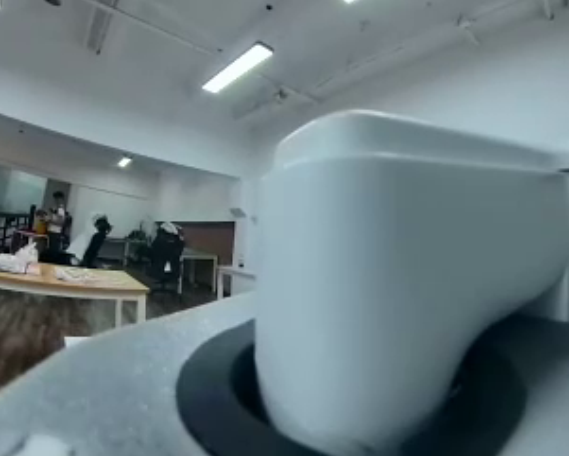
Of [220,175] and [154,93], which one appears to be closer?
[154,93]

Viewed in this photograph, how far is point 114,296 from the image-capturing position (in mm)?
1521

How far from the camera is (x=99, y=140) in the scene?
330.4cm

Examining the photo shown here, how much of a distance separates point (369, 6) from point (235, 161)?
315.7 cm

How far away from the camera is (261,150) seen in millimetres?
4533

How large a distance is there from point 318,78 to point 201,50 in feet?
5.10

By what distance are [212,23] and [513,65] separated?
3.07 metres

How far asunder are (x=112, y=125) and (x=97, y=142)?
0.984ft

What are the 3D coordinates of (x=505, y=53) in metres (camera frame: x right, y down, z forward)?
(1.948, -1.427, 1.718)

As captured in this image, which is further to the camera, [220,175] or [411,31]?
[220,175]

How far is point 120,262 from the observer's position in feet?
20.09

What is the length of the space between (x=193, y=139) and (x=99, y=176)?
2355 millimetres

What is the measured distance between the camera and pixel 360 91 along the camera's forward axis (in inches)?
119.76

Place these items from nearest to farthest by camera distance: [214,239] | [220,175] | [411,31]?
1. [411,31]
2. [220,175]
3. [214,239]

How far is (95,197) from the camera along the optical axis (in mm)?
5012

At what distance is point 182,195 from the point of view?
616.0 centimetres

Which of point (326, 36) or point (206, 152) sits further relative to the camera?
point (206, 152)

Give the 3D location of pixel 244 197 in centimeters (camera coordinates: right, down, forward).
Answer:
(-63.8, -46.8, 461.3)

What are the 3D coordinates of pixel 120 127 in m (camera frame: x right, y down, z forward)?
(-2.219, -1.193, 3.446)

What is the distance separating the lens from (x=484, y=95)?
6.349 ft

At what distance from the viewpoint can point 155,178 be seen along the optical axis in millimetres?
5711

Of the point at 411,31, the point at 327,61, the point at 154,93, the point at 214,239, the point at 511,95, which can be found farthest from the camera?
the point at 214,239

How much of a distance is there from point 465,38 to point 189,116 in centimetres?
382.5
